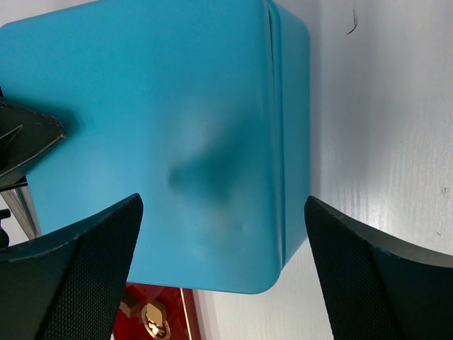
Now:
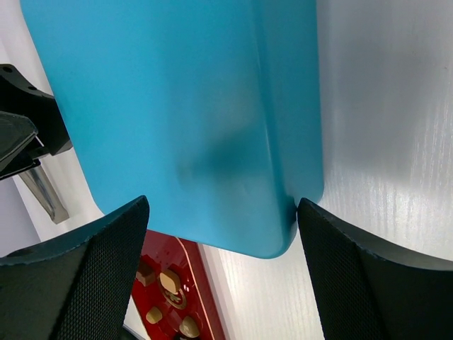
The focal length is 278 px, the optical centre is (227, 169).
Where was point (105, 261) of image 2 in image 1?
on the gripper
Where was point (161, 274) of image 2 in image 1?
[148, 304]
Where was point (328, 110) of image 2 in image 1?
[315, 164]
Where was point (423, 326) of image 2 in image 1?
on the gripper
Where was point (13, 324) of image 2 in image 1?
on the gripper
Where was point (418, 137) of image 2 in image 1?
[382, 190]
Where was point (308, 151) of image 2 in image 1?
[299, 196]
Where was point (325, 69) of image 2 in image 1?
[314, 133]
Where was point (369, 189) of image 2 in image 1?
hidden
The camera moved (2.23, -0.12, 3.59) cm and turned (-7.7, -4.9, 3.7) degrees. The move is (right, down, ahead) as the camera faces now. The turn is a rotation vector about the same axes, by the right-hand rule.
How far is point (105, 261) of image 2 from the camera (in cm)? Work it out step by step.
In image 1: it moves with the camera, so can't triangulate
Depth by eye ≈ 9.6 cm
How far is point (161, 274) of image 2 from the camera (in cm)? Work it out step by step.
In image 1: (148, 304)
Lens distortion: small
With the camera's turn undone = (148, 304) rotated by (7.7, 4.9, -3.7) degrees = (184, 262)
Disparity in x = 184 − 161 = 23 px
Pixels from centre = 184 − 227 = -43 px
Depth = (focal length × move right − pixels from centre × move ahead) / disparity = (278 × 2.23 − (-43) × 3.59) / 23 = (619.94 − (-154.37)) / 23 = 774.31 / 23 = 33.7 cm
